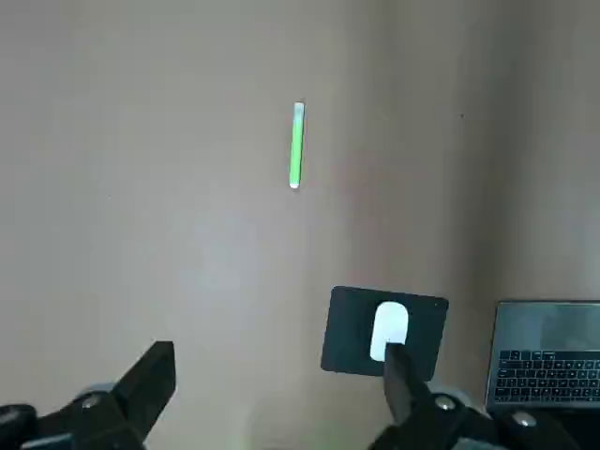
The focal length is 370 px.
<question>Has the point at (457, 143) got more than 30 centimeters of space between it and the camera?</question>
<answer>Yes</answer>
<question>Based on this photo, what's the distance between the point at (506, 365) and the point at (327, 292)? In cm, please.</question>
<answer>The distance is about 35.8 centimeters.</answer>
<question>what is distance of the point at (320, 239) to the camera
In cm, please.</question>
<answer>About 61.6 centimeters.</answer>
